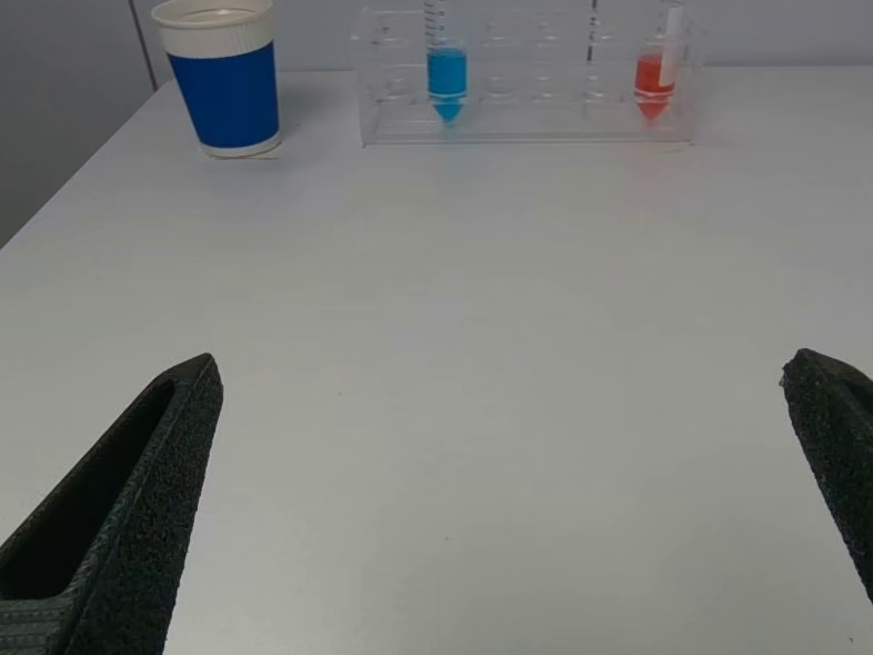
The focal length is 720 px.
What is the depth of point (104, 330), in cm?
35.5
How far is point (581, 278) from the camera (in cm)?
37.9
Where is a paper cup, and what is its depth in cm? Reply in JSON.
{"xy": [227, 109], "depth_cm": 48.2}
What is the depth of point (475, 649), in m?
0.224
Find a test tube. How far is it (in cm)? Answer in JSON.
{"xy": [444, 48], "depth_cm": 49.4}
